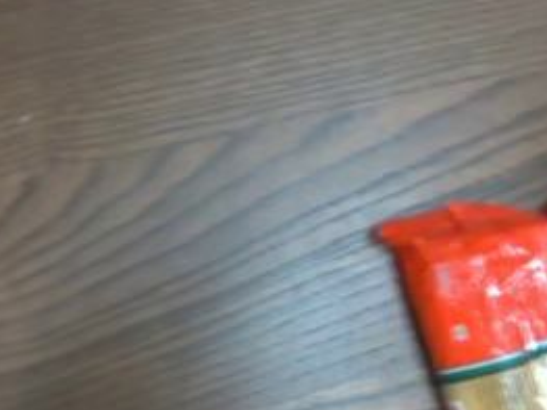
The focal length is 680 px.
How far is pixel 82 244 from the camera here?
293 mm

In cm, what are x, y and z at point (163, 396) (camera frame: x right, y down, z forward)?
(-4.6, 8.0, 28.0)

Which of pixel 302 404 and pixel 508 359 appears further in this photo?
pixel 302 404

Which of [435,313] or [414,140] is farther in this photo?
[414,140]

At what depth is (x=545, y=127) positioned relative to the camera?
31.8 centimetres

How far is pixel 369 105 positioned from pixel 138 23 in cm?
11.5

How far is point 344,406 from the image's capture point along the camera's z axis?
0.283 m

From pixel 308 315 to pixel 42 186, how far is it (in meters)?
0.131

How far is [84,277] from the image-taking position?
28.9 cm

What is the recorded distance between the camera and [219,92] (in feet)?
1.026

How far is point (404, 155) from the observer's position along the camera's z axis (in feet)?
1.019

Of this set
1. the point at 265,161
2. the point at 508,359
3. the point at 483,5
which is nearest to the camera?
the point at 508,359

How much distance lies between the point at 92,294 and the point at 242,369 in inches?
2.82

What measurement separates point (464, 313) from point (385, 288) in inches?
1.56

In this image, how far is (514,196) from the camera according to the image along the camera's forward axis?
0.309 metres

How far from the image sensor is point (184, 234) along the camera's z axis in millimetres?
297

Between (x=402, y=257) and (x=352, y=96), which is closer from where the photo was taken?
(x=402, y=257)

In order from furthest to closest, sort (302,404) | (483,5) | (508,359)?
(483,5) > (302,404) > (508,359)

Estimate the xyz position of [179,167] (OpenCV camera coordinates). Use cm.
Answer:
(-4.2, -1.7, 30.3)

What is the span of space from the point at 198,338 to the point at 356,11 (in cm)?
17.0

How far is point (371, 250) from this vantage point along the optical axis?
0.983 feet

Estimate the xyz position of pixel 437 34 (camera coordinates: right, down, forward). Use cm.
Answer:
(7.8, -8.1, 32.6)

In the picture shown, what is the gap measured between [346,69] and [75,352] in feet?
0.577
